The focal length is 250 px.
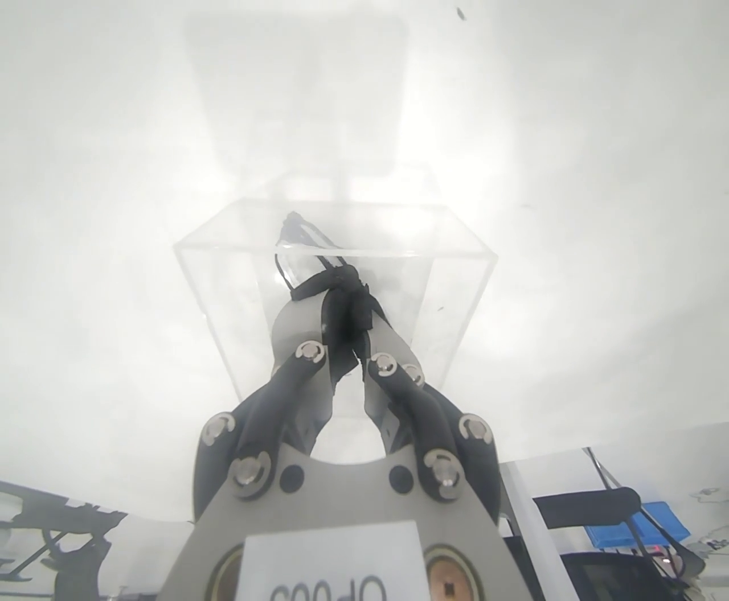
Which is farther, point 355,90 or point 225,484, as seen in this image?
point 355,90

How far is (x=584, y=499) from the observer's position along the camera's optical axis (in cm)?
102.2

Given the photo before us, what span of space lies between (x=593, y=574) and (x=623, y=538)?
157.6 cm

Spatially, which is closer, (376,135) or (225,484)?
(225,484)

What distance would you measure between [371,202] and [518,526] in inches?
18.07

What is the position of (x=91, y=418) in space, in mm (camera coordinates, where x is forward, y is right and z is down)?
(217, -221, 102)

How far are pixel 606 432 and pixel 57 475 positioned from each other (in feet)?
1.858

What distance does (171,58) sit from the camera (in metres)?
0.084

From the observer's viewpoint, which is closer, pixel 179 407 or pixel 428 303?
pixel 428 303

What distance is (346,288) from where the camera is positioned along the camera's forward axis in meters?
0.115

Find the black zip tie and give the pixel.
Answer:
(337, 282)

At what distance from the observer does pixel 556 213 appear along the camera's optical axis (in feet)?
0.362

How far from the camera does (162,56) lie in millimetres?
83

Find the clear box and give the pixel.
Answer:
[463, 252]

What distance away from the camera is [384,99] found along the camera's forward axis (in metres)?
0.088

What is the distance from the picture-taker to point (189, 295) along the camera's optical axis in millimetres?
140

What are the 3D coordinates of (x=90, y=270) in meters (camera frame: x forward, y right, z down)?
(0.132, -0.136, -0.015)

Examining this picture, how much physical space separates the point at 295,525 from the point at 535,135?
14.3 cm

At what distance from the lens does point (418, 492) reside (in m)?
0.062
